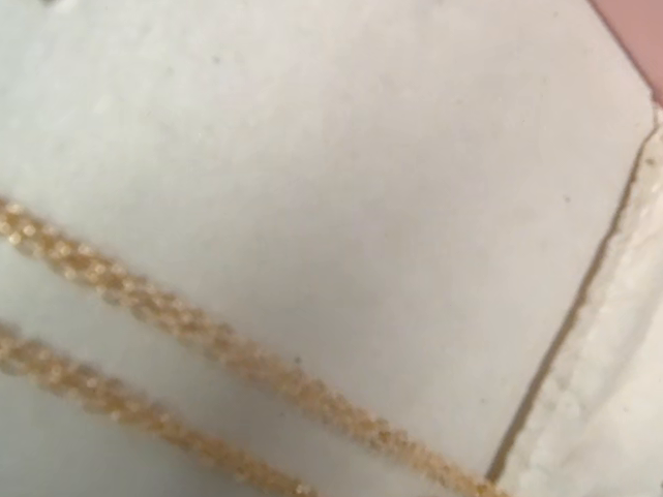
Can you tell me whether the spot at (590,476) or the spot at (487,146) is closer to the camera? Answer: the spot at (487,146)
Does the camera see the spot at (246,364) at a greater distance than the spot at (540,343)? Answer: no
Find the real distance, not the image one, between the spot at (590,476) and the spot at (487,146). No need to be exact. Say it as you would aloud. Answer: six centimetres
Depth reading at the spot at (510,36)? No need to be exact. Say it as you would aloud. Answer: ten centimetres
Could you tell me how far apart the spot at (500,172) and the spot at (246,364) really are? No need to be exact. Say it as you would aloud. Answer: four centimetres
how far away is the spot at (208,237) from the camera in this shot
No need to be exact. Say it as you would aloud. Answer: eight centimetres
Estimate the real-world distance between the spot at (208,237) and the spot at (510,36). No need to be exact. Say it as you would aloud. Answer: five centimetres
